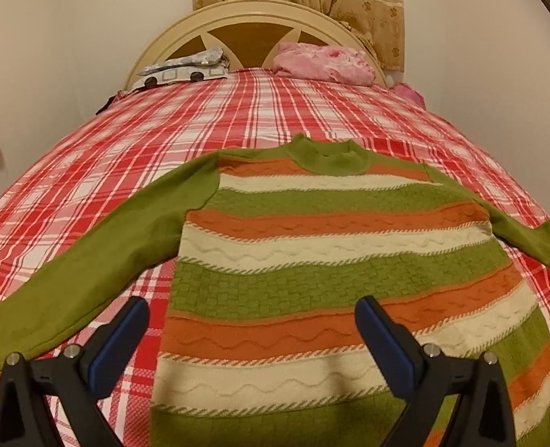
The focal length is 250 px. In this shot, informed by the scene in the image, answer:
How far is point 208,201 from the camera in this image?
0.280 m

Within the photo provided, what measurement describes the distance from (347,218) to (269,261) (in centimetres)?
10.5

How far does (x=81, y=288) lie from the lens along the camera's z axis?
180mm

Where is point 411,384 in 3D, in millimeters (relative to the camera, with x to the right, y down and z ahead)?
(48, 53, 60)

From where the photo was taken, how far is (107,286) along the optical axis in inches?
7.29

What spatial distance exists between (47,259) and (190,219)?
0.699ft

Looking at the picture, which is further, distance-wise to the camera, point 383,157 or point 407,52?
point 407,52

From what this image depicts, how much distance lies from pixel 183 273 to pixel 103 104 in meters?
2.026

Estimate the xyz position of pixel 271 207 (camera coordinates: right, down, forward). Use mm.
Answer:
(-4, -19, 283)

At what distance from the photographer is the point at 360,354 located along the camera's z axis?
15.2cm

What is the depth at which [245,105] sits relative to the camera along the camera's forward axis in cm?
66.1

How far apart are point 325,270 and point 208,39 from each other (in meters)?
1.703

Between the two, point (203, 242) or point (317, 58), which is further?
point (317, 58)

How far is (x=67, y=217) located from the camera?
0.906 feet

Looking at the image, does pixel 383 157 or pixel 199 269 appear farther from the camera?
pixel 383 157

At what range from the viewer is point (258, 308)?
188mm

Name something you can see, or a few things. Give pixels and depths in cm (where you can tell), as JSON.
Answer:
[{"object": "small striped sweater", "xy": [309, 259], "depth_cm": 22.4}, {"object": "grey patterned pillow", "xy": [185, 68], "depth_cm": 113.8}, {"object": "cream headboard", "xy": [257, 14]}, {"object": "red plaid bed", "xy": [176, 123], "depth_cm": 55.8}]

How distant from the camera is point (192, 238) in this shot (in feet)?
0.714
